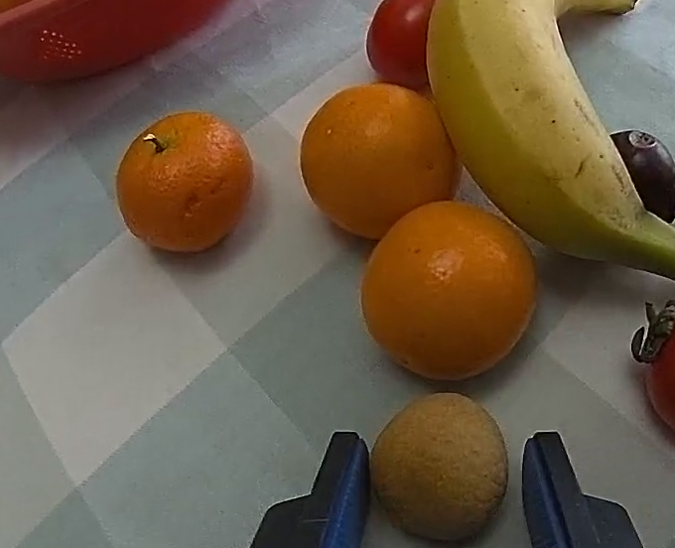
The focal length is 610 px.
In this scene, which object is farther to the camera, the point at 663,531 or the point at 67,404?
the point at 67,404

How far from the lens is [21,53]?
190 millimetres

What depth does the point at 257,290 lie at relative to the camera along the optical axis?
6.45 inches

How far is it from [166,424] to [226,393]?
0.02m

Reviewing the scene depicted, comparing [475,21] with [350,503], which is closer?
[350,503]

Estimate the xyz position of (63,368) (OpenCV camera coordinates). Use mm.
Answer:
(-79, 26, 162)

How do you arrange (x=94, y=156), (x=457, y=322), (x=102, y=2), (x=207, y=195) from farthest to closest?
(x=94, y=156), (x=102, y=2), (x=207, y=195), (x=457, y=322)

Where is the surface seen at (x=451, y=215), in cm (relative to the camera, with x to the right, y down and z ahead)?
(2.4, -1.2, 12.9)

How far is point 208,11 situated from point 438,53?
0.408 ft

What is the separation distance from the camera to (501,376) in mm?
141

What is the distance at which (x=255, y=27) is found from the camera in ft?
0.73

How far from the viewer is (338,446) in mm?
116

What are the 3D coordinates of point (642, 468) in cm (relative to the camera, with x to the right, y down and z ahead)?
(6.8, 4.4, 12.2)

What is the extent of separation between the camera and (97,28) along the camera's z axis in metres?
0.19

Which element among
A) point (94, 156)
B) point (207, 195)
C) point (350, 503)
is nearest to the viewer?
point (350, 503)

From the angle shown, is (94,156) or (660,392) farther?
(94,156)

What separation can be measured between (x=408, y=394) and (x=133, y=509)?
0.07 meters

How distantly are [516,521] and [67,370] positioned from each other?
0.12 meters

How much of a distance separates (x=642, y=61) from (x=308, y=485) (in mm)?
171

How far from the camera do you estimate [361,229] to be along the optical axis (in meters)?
0.15

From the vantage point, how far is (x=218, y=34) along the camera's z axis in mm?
223

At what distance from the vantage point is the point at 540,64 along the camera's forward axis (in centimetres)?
12.6

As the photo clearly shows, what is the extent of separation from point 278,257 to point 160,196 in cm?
3.6
